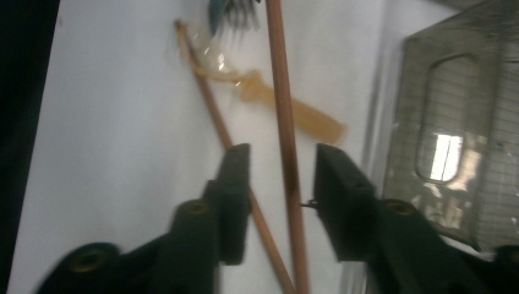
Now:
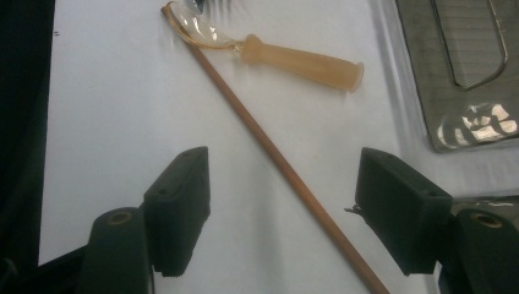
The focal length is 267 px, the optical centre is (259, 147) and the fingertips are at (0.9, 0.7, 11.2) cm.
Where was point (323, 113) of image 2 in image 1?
[300, 159]
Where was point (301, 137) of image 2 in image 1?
[274, 177]
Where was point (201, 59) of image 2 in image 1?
[202, 81]
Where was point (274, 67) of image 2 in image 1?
[268, 108]
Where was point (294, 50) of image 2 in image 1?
[291, 99]
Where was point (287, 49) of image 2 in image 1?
[284, 96]
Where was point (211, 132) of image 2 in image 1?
[194, 157]
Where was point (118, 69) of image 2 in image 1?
[118, 75]
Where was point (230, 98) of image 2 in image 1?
[220, 128]
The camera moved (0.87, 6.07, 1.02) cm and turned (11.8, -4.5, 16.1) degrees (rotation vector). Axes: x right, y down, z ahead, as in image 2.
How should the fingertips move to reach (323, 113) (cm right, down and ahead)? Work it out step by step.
Match in image 1: (300, 159)
Lens distortion: small
Corrected for the turn = (300, 159) rotated by (-11.8, 4.5, -16.1) degrees = (333, 200)
Disparity in y = 200 − 113 = 87 px
Pixels from centre = 200 − 147 = 53 px
Depth = (focal length × move down − pixels from centre × move ahead) ÷ disparity = (267 × 6.07 − 53 × 1.02) ÷ 87 = (1620.69 − 54.06) ÷ 87 = 1566.63 ÷ 87 = 18.0 cm
Right of the camera = (x − centre x) × depth ÷ focal length = (323 − 259) × 18.0 ÷ 267 = 4.3 cm
Down from the camera = (y − centre y) × depth ÷ focal length = (113 − 147) × 18.0 ÷ 267 = -2.3 cm
Offset = (right, down, depth) − fingertips = (4.3, -2.3, 18.0) − (0.9, 0.7, 11.2) = (3.4, -3.0, 6.8) cm
Between the fingers? no
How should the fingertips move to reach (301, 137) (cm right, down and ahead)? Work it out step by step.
Match in image 1: (274, 177)
Lens distortion: small
Corrected for the turn = (274, 177) rotated by (-11.8, 4.5, -16.1) degrees = (312, 226)
Disparity in y = 226 − 137 = 89 px
Pixels from centre = 226 − 147 = 79 px
Depth = (focal length × move down − pixels from centre × move ahead) ÷ disparity = (267 × 6.07 − 79 × 1.02) ÷ 89 = (1620.69 − 80.58) ÷ 89 = 1540.11 ÷ 89 = 17.3 cm
Right of the camera = (x − centre x) × depth ÷ focal length = (301 − 259) × 17.3 ÷ 267 = 2.7 cm
Down from the camera = (y − centre y) × depth ÷ focal length = (137 − 147) × 17.3 ÷ 267 = -0.6 cm
Offset = (right, down, depth) − fingertips = (2.7, -0.6, 17.3) − (0.9, 0.7, 11.2) = (1.8, -1.3, 6.1) cm
Between the fingers? no
